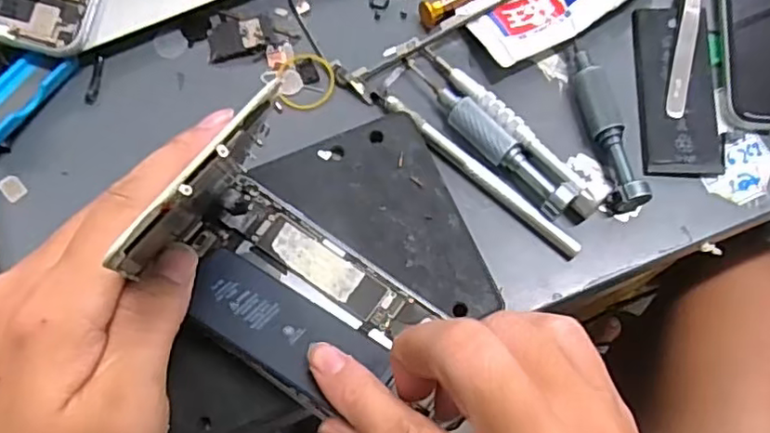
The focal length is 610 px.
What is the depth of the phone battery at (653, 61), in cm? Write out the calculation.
Edges: (670, 7), (684, 177)
True size: about 8.7 cm
Apparent size = sqrt((684 - 670)^2 + (177 - 7)^2) = 171 px
Distance = focal length * true size / apparent size = 610 * 8.7 / 171 = 31.0 cm
